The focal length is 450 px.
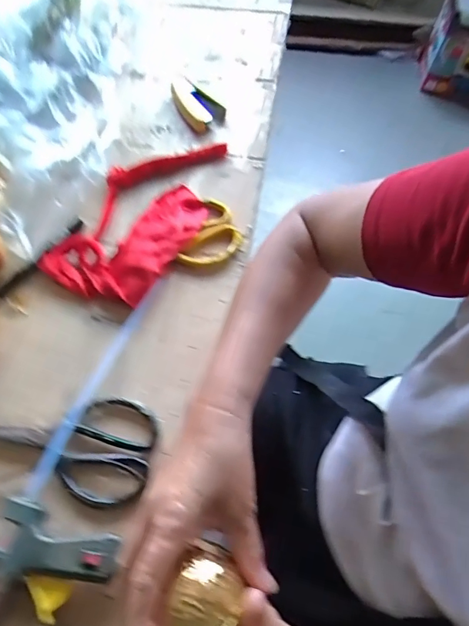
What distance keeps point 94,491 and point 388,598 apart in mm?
264

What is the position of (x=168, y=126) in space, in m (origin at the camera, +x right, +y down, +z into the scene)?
(-0.095, -0.269, 0.657)

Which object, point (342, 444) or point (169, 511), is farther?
point (342, 444)

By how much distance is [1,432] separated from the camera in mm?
430

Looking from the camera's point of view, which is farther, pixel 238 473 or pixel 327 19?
pixel 327 19

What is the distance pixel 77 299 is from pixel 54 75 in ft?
1.157

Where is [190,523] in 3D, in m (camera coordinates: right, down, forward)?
(-0.029, 0.137, 0.289)

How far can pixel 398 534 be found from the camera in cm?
36.2

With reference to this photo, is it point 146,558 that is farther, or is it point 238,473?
point 238,473

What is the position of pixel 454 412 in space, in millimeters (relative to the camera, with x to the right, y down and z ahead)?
(136, 61, 284)

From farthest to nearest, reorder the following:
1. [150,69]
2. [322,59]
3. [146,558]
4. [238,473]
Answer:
[322,59]
[150,69]
[238,473]
[146,558]

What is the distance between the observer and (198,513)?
29.3cm

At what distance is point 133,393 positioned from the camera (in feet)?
1.487

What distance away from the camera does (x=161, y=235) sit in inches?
20.86

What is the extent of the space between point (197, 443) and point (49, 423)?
196 millimetres

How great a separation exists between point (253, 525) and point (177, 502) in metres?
0.056

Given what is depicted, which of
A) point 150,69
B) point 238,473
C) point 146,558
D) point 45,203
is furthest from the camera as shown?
point 150,69

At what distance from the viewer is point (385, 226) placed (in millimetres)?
313

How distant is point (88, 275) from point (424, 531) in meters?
0.409

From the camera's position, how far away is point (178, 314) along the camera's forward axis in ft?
1.640

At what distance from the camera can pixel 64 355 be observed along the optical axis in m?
0.482

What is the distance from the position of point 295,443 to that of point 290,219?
272 mm

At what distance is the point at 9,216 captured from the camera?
1.770 feet
